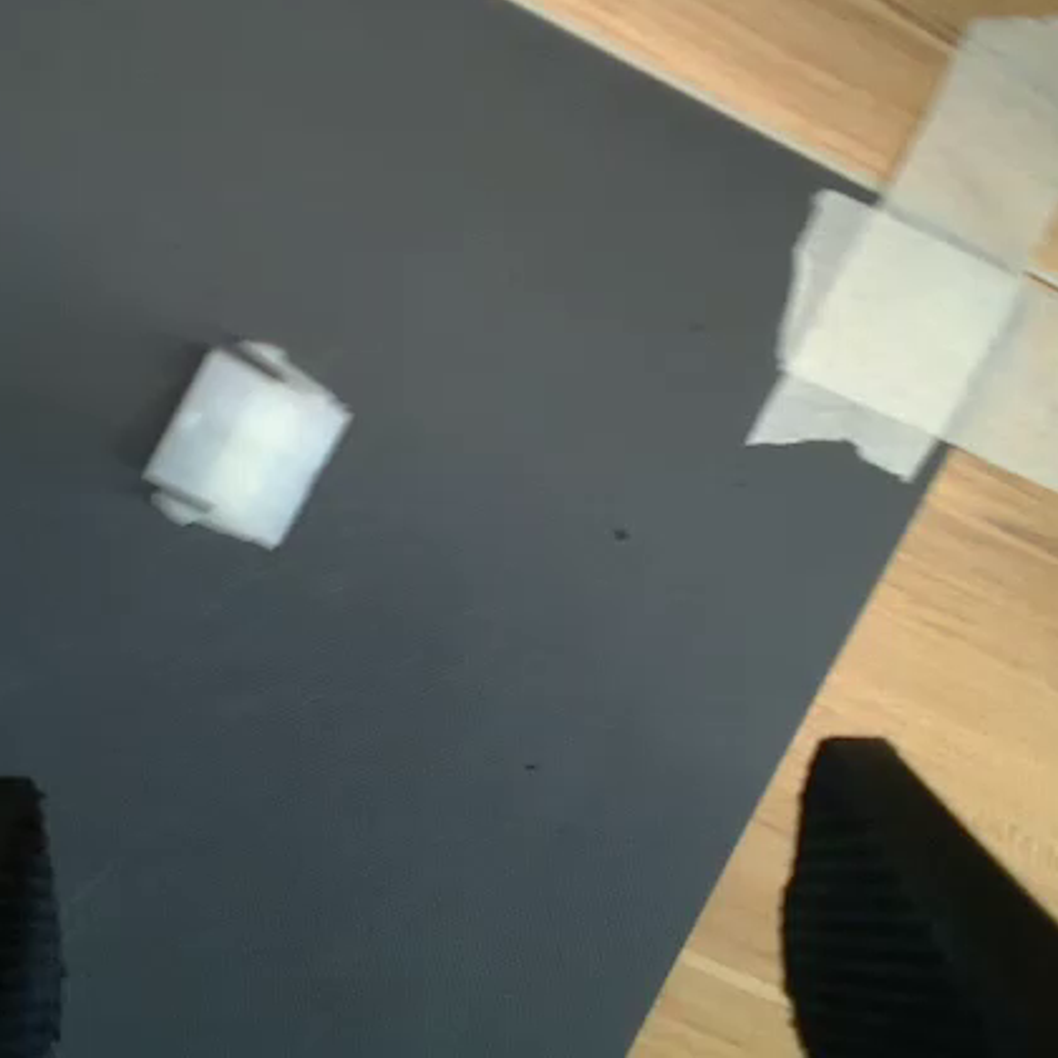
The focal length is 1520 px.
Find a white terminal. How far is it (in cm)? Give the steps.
Pixel: (250, 439)
Endpoints: (203, 521), (291, 366)
Apparent size = sqrt((291 - 203)**2 + (521 - 366)**2) = 178 px
Real size ~ 3.0 cm
Distance from the camera = focal length * real size / apparent size = 1520 * 3.0 / 178 = 25.6 cm
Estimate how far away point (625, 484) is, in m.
0.27
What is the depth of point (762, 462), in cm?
27.0
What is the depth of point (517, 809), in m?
0.28
